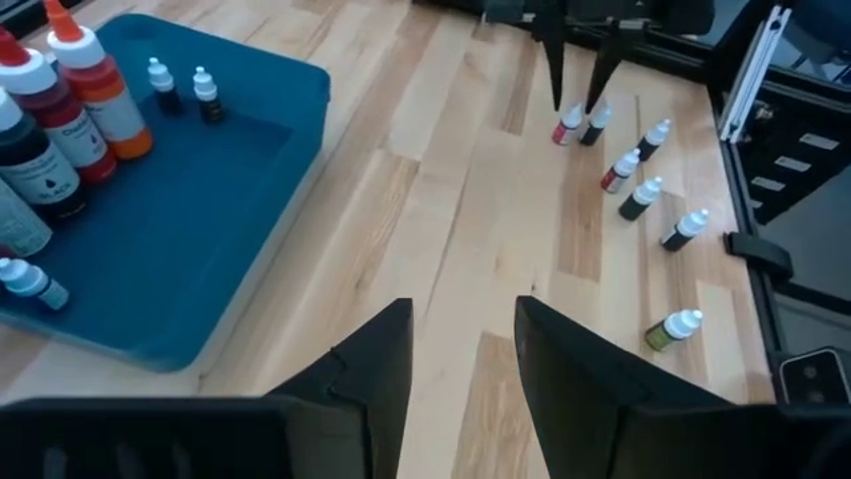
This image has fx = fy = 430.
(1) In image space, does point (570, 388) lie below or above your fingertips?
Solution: In the photo, point (570, 388) is below the fingertips.
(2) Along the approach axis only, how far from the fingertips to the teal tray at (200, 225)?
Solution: That'd be 22 centimeters.
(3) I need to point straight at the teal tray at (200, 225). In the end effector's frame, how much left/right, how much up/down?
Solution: Shift 19 centimeters left and 4 centimeters down.
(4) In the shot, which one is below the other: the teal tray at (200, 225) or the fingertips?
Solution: The fingertips appear below the teal tray at (200, 225) in the shot.
